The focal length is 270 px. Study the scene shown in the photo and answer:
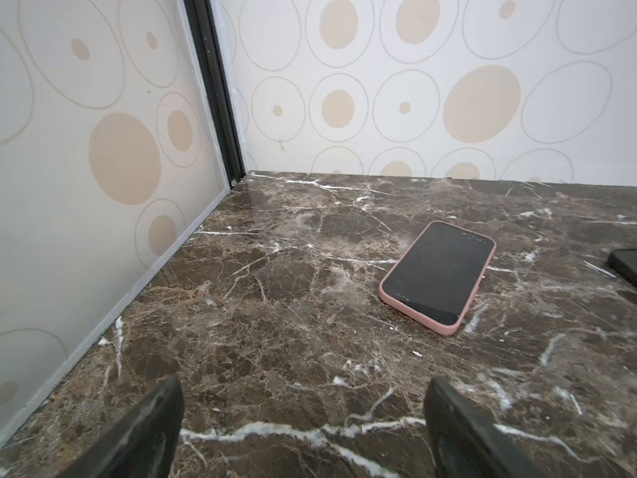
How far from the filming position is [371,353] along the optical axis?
0.755ft

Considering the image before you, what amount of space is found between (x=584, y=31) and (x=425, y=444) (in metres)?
0.506

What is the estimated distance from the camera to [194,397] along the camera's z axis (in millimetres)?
205

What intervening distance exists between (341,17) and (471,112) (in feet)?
0.800

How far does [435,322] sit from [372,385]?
76 mm

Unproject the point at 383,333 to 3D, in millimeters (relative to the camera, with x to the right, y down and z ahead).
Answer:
(57, 79, 244)

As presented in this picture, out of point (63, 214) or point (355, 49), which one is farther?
point (355, 49)

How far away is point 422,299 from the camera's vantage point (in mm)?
258

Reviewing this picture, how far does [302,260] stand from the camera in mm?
322

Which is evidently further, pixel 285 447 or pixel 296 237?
pixel 296 237

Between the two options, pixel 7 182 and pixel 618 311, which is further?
pixel 618 311

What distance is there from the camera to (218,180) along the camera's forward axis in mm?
535

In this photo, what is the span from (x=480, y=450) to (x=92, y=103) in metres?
0.407

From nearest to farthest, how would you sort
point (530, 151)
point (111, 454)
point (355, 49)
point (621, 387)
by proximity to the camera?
point (111, 454) → point (621, 387) → point (355, 49) → point (530, 151)

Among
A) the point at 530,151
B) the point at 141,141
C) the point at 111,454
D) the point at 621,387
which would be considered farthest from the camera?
the point at 530,151

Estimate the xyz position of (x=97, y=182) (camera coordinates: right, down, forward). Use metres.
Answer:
(-0.254, -0.060, 0.294)

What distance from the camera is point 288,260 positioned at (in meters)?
0.322

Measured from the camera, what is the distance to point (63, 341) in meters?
0.271

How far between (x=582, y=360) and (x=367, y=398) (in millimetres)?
171

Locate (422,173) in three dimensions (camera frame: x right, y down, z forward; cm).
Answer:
(18.9, -11.2, 50.6)

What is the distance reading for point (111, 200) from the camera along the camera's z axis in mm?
312

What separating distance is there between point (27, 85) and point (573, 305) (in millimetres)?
529

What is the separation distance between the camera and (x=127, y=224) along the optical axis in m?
0.336
